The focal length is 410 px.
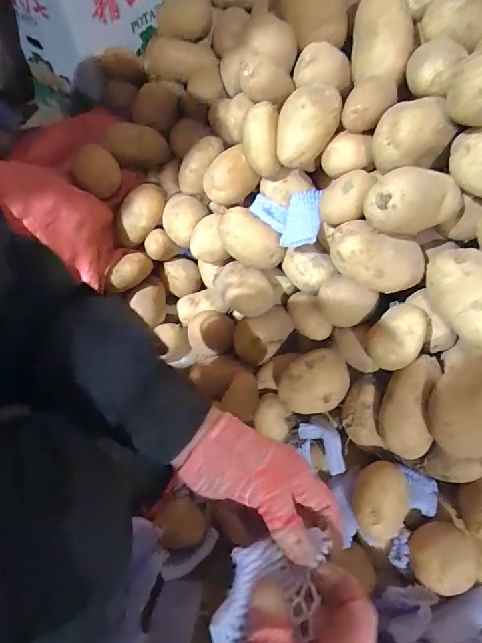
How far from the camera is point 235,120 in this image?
63.1 cm

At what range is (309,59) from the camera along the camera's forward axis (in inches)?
22.80

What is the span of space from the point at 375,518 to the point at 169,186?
23.39 inches

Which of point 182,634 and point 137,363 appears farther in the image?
point 182,634

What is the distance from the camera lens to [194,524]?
0.56 meters

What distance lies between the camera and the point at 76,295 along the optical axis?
1.073 ft

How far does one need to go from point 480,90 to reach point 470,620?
1.924 ft

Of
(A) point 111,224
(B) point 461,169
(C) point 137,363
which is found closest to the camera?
(C) point 137,363

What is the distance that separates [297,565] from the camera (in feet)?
0.97

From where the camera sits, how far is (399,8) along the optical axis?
54.9 cm

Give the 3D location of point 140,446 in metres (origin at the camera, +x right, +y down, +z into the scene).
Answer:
(-0.082, 0.101, 0.329)

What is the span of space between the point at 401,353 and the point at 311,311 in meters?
0.14

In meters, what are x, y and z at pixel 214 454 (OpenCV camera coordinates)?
(-0.021, 0.102, 0.313)

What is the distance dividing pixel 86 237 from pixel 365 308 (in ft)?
1.44

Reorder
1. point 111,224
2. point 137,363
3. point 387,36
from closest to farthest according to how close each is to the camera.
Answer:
point 137,363 < point 387,36 < point 111,224

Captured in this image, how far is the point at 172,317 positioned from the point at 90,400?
0.46m

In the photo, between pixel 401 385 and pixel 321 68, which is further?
pixel 321 68

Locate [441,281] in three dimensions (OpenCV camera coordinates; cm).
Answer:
(24.9, -4.9, 50.7)

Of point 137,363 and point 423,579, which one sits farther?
point 423,579

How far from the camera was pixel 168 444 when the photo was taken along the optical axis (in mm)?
353

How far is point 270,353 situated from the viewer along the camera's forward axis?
25.52 inches

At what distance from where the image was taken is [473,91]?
1.418 feet

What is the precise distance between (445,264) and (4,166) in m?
0.64
